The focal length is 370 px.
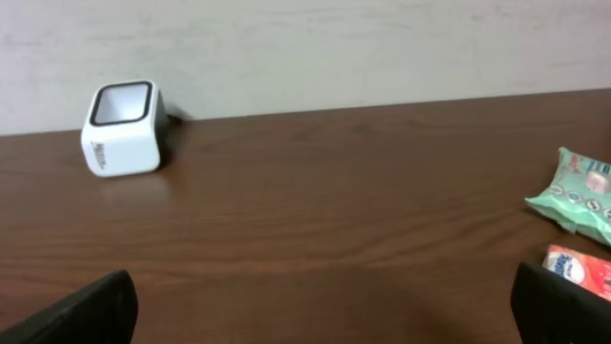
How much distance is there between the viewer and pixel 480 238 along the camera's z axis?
0.340 m

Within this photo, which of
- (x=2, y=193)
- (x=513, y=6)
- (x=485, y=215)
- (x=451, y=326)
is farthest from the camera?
(x=513, y=6)

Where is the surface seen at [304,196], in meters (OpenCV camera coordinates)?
(-0.001, 0.027, 0.418)

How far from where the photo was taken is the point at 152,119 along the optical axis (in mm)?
467

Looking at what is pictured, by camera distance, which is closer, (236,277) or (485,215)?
(236,277)

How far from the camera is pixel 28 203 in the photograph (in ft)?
1.473

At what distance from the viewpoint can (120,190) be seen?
0.458 m

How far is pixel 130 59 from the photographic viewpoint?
56.4 cm

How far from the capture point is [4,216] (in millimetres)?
428

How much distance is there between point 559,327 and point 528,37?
623 mm

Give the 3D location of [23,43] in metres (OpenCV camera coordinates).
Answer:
(-0.409, -0.187, 0.546)

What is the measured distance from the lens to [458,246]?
334mm

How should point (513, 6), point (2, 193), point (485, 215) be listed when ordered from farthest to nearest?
point (513, 6), point (2, 193), point (485, 215)

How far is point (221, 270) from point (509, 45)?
21.44 inches

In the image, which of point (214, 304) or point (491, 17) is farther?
point (491, 17)

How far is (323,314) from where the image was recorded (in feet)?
0.939

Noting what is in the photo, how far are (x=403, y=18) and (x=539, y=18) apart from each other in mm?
213

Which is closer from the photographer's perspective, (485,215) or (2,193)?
(485,215)

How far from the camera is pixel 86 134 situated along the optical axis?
1.481ft

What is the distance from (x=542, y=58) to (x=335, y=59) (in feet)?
1.110

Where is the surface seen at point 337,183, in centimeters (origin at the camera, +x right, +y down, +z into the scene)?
(3.8, 1.3, 43.6)

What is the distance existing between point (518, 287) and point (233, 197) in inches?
14.29

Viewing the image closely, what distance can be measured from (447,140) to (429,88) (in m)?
0.141
